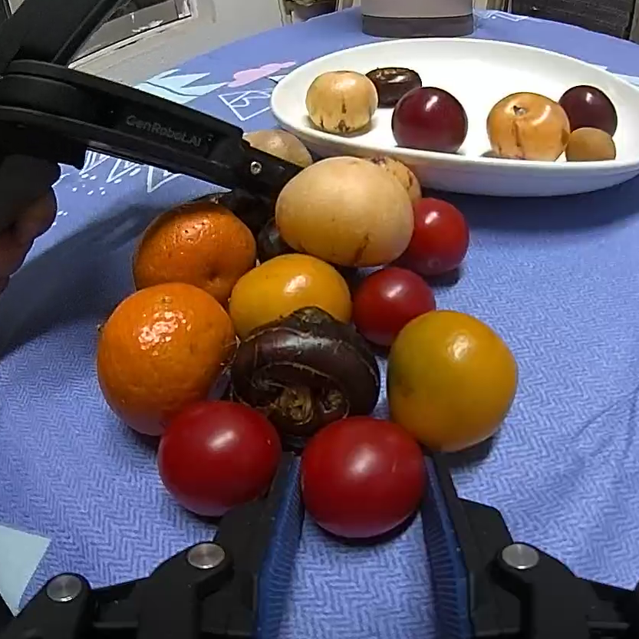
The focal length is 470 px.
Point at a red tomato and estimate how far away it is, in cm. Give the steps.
Position in the image: (363, 472)
Edges: (300, 480), (426, 480)
Span in pixels = 426 - 300 = 126 px
Real span ~ 3.0 cm
Distance from the camera = focal length * real span / span in pixels = 470 * 3.0 / 126 = 11.2 cm
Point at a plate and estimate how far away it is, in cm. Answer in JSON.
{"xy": [475, 179], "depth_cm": 19.0}
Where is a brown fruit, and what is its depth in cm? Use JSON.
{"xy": [307, 373], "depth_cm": 11.9}
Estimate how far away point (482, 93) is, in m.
0.315
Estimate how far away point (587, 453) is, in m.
0.128
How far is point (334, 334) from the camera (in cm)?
12.3
